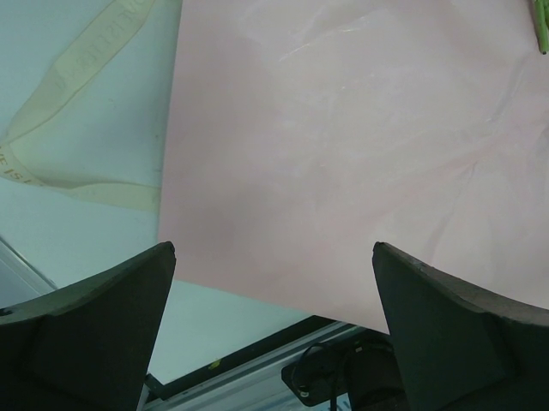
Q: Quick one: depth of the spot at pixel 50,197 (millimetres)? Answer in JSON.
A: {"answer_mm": 302}
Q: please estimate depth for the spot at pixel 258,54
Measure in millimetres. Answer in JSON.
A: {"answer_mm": 256}
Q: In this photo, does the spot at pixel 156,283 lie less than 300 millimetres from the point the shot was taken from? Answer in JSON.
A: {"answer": true}
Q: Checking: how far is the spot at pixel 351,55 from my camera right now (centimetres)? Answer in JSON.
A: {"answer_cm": 25.7}
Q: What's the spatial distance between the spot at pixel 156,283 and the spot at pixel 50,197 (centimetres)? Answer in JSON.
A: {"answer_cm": 24.1}
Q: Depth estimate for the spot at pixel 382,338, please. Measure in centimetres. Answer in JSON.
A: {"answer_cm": 37.4}
